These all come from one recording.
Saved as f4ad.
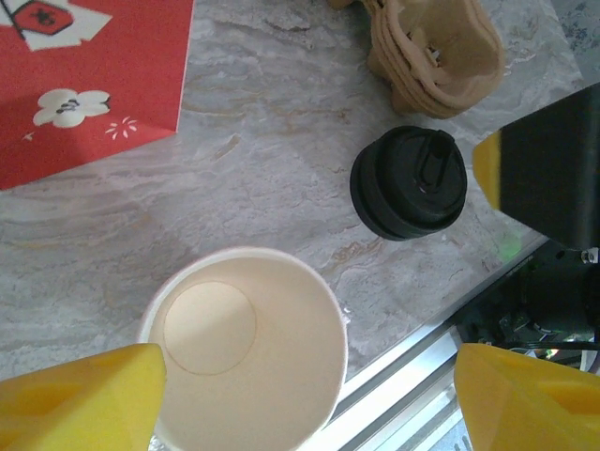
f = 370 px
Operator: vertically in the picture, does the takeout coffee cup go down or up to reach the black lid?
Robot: up
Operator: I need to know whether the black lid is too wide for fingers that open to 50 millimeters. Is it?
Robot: yes
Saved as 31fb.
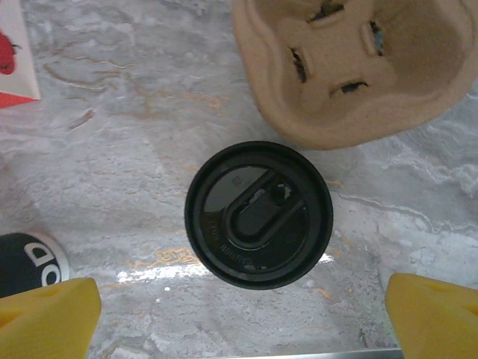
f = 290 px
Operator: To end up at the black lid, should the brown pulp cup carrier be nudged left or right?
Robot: left
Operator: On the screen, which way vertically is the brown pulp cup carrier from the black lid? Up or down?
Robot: up
